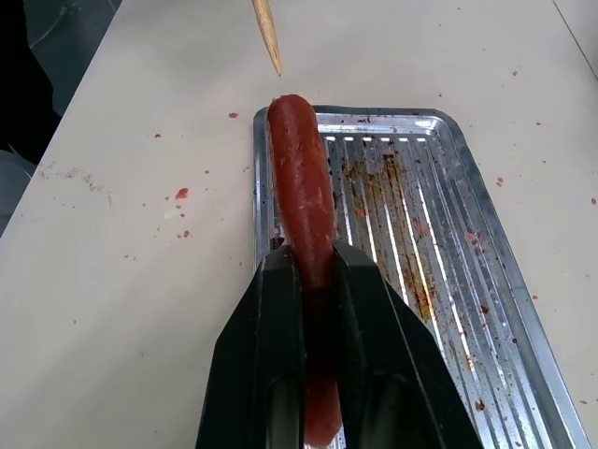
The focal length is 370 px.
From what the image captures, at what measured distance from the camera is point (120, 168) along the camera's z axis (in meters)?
0.230

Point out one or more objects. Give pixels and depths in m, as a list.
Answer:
- sausage (302, 186): 0.092 m

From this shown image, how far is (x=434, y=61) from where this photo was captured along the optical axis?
313mm

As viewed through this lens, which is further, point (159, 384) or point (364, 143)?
point (364, 143)

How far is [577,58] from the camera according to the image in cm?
32.9

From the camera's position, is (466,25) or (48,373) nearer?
(48,373)

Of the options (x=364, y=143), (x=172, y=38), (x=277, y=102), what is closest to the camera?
(x=277, y=102)

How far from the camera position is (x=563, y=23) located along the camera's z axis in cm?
35.9

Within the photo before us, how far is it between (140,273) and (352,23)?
0.925 feet

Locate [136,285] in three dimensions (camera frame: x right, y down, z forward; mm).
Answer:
(-81, 32, 197)

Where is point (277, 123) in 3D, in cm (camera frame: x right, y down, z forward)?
(-0.4, -2.8, 10.3)

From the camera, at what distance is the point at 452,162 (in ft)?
0.806

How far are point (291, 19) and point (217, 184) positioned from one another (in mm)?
189

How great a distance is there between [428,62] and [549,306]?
0.215 meters

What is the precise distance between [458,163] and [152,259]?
20.0cm

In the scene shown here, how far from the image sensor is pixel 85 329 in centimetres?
18.3

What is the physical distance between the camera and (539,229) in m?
0.229

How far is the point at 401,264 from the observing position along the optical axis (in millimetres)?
209
